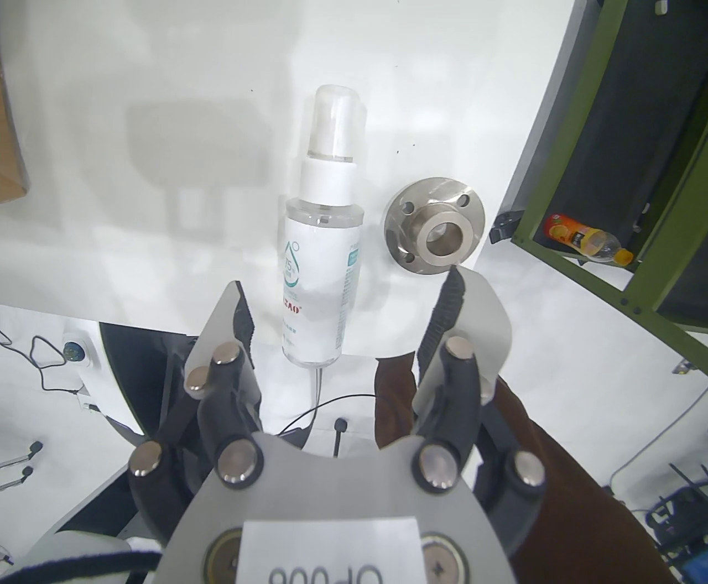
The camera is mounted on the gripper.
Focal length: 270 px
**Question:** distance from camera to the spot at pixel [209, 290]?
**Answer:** 6.9 inches

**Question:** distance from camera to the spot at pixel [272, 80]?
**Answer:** 4.8 inches

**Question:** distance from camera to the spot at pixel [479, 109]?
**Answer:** 4.9 inches

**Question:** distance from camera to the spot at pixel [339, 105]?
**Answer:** 4.4 inches

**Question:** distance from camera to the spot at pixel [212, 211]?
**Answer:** 6.0 inches

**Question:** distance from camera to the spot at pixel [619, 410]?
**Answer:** 46.9 inches

